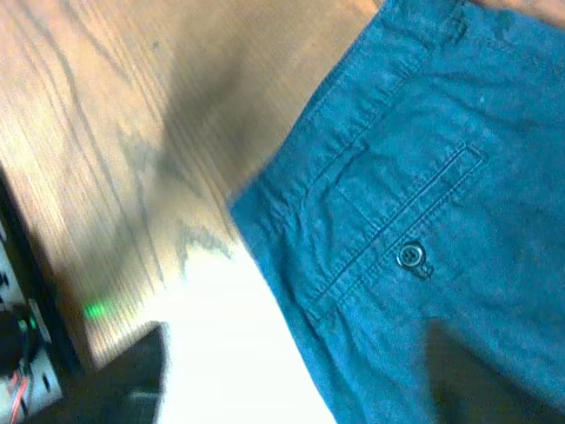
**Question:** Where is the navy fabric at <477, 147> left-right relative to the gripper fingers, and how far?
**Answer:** Roughly 10.3 cm to the right.

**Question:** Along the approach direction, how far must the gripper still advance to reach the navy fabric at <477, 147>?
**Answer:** Looks like 13.8 cm.

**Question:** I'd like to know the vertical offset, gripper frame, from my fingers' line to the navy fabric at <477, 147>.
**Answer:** Move 1.4 cm up.

